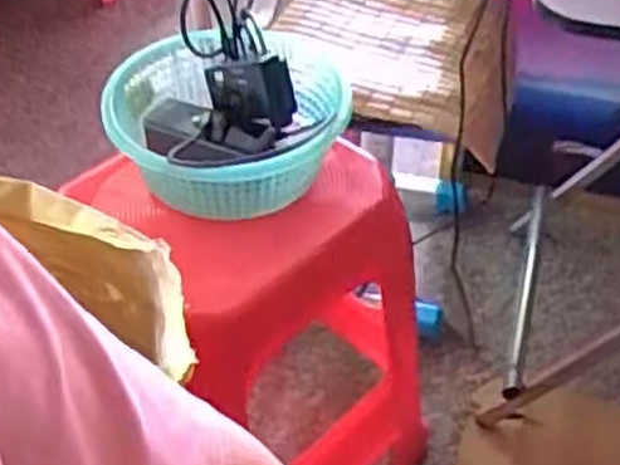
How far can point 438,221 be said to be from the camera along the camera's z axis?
160.3 centimetres

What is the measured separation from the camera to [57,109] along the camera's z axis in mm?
2177

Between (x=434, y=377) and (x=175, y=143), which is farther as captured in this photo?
(x=434, y=377)

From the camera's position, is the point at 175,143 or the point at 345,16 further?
the point at 345,16

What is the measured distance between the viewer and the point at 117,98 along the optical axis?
3.173 ft

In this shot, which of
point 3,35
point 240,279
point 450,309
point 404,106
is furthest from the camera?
point 3,35

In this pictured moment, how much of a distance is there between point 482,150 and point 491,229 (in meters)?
0.408

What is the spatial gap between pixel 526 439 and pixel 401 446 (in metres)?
0.203

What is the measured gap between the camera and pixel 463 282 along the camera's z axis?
1.393 m

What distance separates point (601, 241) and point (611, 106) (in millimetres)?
230

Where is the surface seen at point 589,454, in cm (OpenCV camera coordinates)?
(38.4, 30.6, 125.9)

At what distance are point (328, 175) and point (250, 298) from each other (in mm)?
177

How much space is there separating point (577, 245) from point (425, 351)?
0.358 m

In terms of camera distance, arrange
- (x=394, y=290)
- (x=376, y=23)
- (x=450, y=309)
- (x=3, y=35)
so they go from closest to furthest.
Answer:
(x=394, y=290), (x=376, y=23), (x=450, y=309), (x=3, y=35)

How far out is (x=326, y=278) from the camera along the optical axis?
2.990ft

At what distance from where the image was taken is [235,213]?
90.8 centimetres

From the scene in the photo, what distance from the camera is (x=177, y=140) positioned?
905 millimetres

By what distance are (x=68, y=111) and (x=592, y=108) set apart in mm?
1242

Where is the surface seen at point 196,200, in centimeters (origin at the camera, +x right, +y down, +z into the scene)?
(-11.2, -3.2, 89.9)

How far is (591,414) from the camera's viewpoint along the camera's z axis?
1309 mm

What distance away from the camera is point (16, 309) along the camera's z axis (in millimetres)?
261

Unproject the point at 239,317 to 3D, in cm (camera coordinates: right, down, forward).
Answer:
(-6.6, 8.0, 85.2)
